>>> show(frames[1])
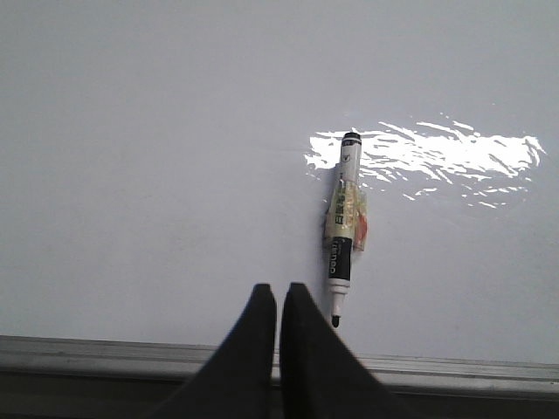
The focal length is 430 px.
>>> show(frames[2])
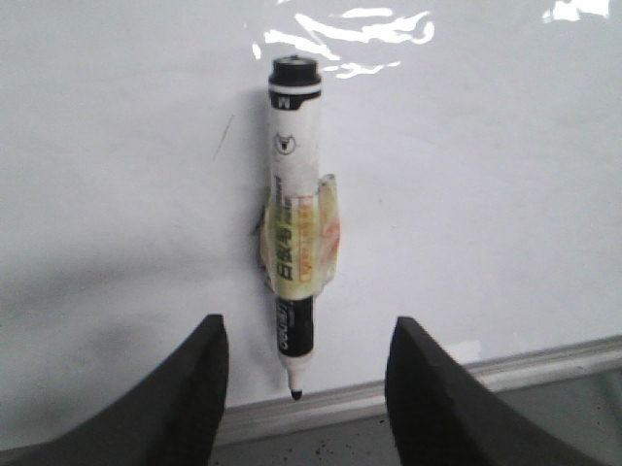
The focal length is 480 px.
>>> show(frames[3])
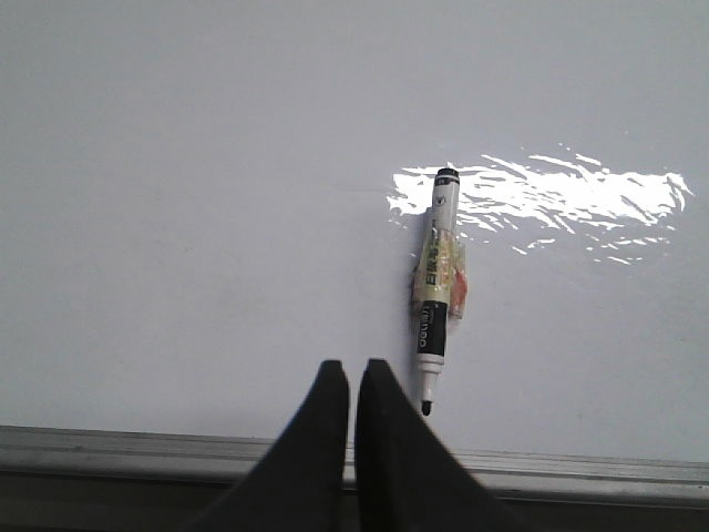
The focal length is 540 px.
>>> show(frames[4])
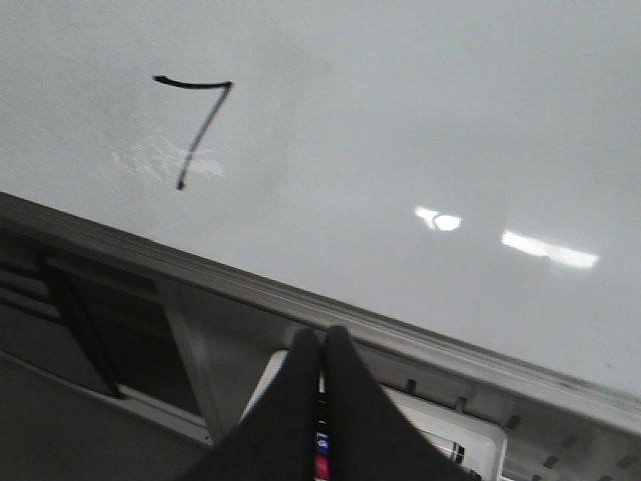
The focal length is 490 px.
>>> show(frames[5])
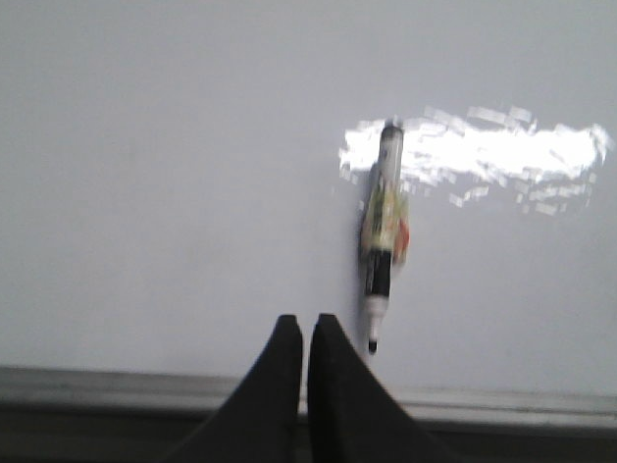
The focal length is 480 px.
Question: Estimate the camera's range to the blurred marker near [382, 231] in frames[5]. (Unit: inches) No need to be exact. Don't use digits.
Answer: eleven inches

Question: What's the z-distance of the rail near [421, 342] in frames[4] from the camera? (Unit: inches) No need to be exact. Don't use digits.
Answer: eleven inches

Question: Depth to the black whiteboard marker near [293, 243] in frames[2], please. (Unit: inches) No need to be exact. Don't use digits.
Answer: six inches

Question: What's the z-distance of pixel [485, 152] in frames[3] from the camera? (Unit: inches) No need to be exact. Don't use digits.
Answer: fourteen inches

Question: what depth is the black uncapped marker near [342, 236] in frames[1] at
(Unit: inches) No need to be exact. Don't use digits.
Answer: eleven inches

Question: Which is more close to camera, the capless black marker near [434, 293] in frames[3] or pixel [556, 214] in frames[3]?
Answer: the capless black marker near [434, 293] in frames[3]

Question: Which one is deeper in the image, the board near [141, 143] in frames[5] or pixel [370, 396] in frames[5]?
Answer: the board near [141, 143] in frames[5]

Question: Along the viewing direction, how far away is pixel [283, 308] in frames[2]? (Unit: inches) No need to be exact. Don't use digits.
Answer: seven inches

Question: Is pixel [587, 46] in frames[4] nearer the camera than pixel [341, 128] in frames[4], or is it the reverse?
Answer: pixel [587, 46] in frames[4]

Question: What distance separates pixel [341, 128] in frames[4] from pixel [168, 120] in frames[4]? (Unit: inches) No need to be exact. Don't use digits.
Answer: five inches

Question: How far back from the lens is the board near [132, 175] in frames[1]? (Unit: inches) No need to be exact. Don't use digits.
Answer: thirteen inches

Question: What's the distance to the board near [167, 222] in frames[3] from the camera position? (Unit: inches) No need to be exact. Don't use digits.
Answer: thirteen inches

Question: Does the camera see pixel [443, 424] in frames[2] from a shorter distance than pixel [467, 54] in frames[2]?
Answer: yes

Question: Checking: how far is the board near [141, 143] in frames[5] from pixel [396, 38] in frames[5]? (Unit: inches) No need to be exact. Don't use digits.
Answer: eight inches

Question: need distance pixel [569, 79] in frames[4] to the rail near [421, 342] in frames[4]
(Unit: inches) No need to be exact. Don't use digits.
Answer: six inches

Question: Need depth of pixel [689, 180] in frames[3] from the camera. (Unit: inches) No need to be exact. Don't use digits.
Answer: fourteen inches

